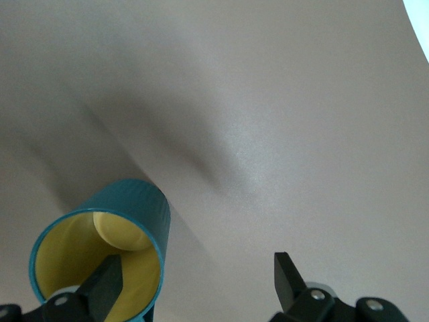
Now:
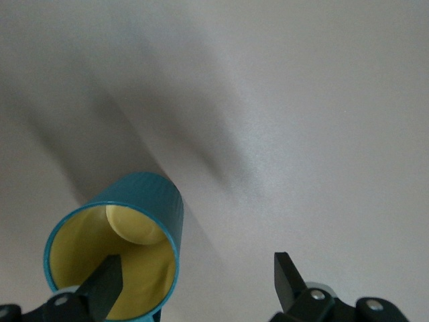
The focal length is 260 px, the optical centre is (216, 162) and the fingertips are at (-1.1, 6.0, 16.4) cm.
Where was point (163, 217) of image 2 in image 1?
[149, 223]
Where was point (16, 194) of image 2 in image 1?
out of view
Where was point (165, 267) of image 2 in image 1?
[152, 272]
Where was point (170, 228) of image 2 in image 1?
[156, 233]
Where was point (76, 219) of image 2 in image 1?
[62, 226]
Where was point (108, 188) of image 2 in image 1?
[93, 196]
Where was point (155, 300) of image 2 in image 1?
[143, 303]
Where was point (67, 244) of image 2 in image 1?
[52, 251]
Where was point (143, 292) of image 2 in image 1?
[131, 297]
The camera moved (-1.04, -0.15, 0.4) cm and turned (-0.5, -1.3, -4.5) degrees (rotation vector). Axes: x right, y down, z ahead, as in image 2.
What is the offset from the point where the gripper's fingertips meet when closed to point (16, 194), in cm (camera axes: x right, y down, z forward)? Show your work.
In image 1: out of view, so can't triangulate
Depth by eye ≈ 23.8 cm
Right of the camera ≈ -18.5 cm
Down from the camera ≈ 3.0 cm
Offset = (right, down, depth) - fingertips = (-18.5, 3.0, 23.8) - (-1.1, 6.0, 16.4) = (-17.4, -3.0, 7.4) cm
If I closed now, would that point be between the fingertips? no
